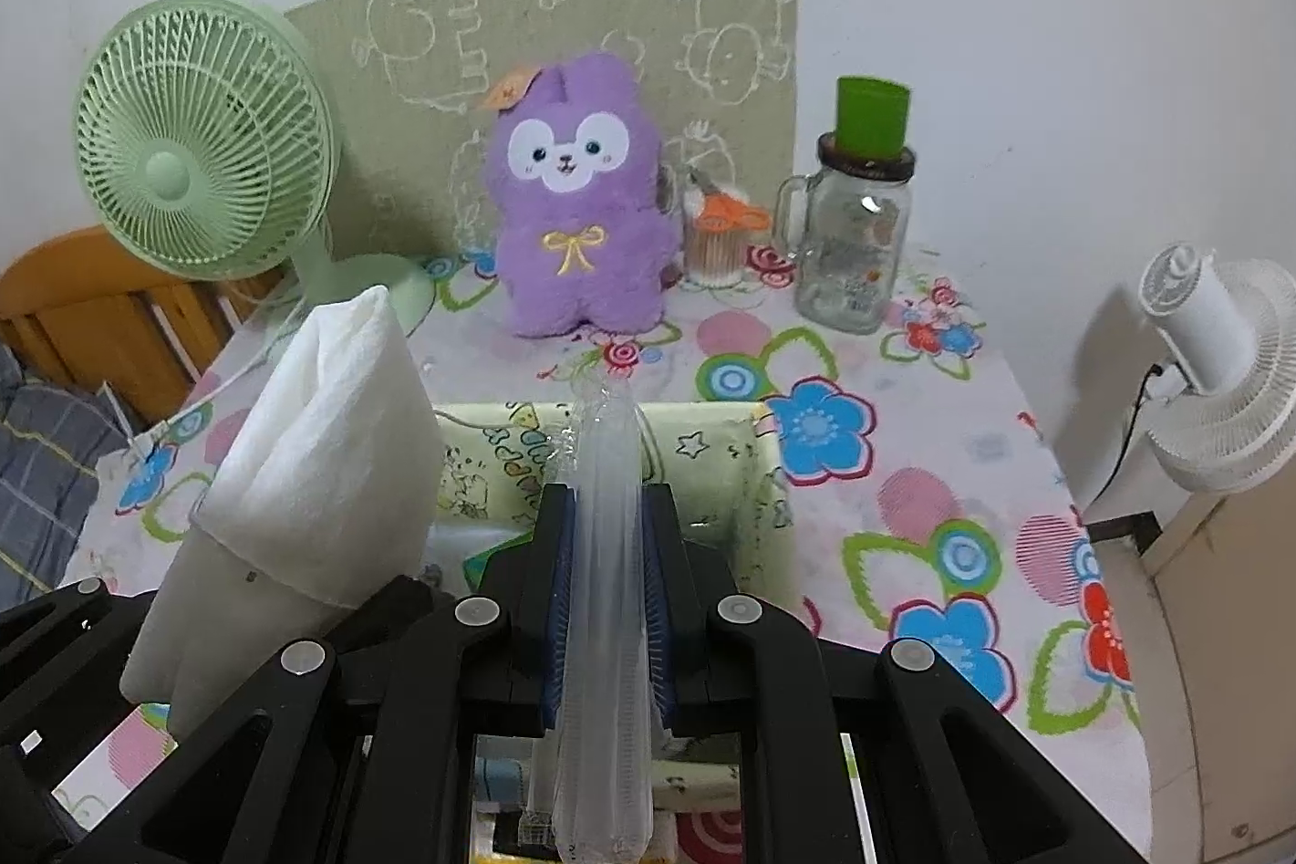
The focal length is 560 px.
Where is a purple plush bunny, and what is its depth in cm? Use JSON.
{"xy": [585, 244], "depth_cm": 39.4}
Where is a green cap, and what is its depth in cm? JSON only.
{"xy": [869, 103], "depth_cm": 30.4}
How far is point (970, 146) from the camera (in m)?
0.421
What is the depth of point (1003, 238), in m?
0.475
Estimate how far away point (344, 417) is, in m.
0.089
